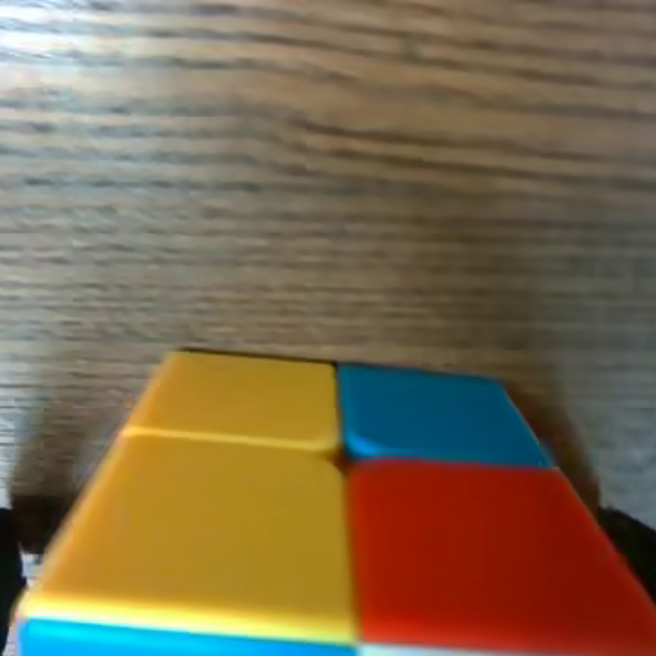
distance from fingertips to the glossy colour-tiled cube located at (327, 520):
40 mm
